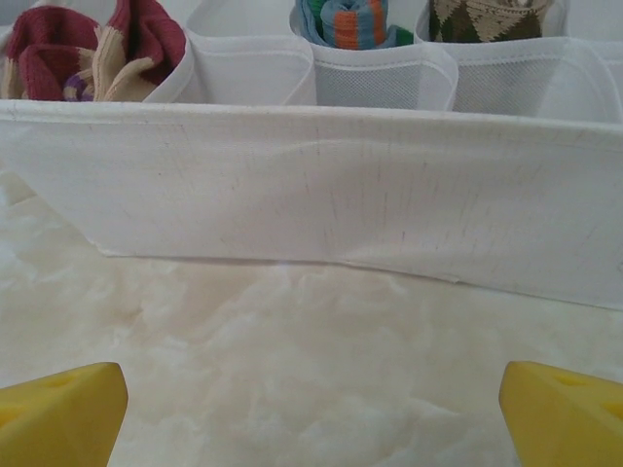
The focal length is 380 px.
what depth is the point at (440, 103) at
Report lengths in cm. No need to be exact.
Around 19 cm.
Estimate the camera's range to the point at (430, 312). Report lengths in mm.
Around 197 mm.
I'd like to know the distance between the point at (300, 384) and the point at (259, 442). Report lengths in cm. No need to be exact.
Around 3 cm.
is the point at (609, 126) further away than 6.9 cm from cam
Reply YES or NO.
YES.
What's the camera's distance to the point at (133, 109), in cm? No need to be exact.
Around 13 cm.
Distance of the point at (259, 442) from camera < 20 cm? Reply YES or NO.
YES.
